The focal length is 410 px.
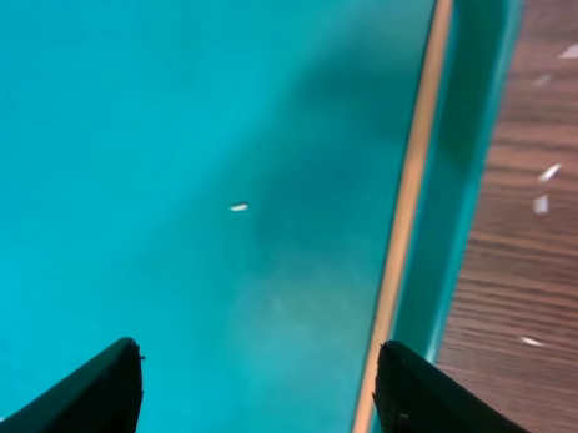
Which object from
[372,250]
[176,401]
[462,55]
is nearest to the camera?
[462,55]

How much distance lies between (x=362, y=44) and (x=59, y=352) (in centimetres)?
21.9

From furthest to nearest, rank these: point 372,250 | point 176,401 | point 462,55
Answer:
point 176,401
point 372,250
point 462,55

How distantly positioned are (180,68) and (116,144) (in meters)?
0.045

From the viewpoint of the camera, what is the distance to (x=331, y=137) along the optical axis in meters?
0.155

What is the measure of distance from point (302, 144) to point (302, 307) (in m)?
0.071

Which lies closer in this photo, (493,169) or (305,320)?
(493,169)

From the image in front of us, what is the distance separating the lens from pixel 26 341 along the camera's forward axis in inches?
8.65

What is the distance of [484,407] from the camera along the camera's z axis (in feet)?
0.217

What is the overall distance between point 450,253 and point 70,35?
0.177 metres

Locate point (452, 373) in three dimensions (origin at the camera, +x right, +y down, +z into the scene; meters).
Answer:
(0.069, 0.067, 0.177)

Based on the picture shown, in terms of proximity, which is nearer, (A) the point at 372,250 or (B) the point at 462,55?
(B) the point at 462,55

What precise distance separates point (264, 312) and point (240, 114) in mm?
88

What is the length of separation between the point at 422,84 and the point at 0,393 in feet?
0.956

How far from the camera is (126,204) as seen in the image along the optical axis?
0.591 ft

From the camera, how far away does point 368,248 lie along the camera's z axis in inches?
6.52

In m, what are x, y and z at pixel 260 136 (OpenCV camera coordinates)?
(-0.012, -0.032, 0.160)

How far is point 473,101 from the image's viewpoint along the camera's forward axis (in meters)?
0.141

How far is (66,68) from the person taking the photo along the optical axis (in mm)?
166

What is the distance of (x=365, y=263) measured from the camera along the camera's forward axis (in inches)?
6.60

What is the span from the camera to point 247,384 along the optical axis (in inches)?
7.78

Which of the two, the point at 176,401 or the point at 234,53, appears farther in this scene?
the point at 176,401

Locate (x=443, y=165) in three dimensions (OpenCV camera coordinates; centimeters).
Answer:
(5.5, -1.8, 15.0)
